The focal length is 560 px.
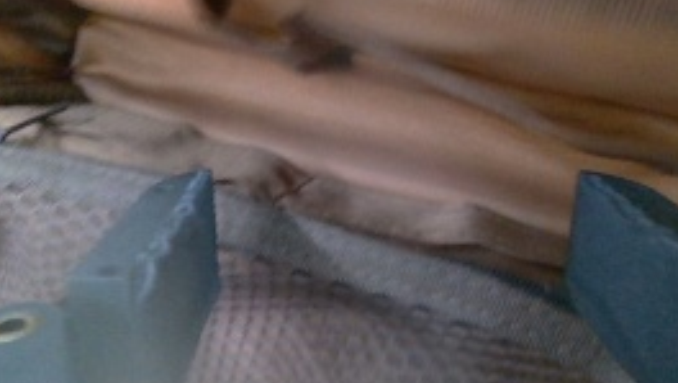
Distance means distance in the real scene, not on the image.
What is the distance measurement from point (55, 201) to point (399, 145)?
0.269 feet

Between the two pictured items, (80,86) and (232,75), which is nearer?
(232,75)

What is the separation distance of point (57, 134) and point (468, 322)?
0.122 meters

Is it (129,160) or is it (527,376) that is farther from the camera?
(129,160)

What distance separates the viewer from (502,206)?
5.14 inches

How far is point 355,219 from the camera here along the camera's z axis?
0.136 metres

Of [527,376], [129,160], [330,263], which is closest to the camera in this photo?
[527,376]

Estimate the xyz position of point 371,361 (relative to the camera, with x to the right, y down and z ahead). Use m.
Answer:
(0.006, 0.032, 0.107)

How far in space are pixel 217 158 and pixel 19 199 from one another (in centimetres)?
4.8

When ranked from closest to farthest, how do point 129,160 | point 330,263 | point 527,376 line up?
point 527,376
point 330,263
point 129,160

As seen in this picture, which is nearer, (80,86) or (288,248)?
(288,248)

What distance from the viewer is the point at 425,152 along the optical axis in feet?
0.428

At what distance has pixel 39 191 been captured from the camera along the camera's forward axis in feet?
0.437

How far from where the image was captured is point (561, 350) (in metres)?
0.104

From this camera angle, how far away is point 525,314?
0.356ft

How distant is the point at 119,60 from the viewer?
15.6cm

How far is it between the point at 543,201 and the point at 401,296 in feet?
0.129

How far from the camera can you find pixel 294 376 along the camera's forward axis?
106 millimetres

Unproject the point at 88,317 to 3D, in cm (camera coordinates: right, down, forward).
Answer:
(-3.1, 1.6, 7.0)

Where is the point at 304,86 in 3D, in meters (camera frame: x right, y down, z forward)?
(-0.008, -0.026, 0.136)

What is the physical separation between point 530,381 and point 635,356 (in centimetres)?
2.3

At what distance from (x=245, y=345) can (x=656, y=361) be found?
7.1 cm

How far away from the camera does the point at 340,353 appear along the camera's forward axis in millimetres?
108
